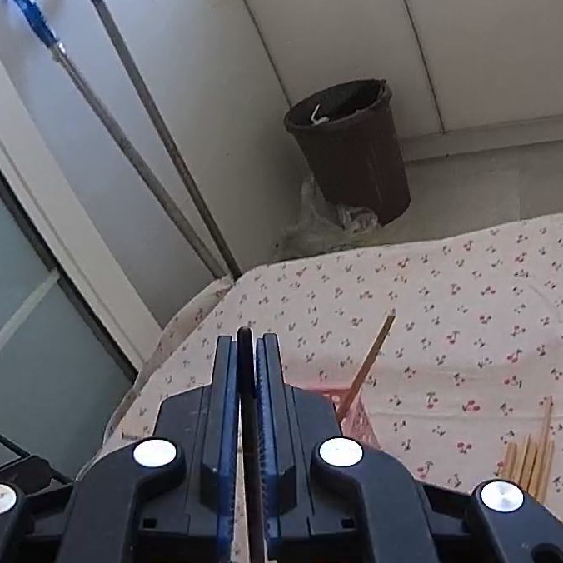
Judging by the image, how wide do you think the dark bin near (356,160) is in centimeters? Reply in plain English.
It measures about 21.5 centimeters.
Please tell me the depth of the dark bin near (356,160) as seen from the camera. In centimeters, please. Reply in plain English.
Approximately 110.5 centimeters.
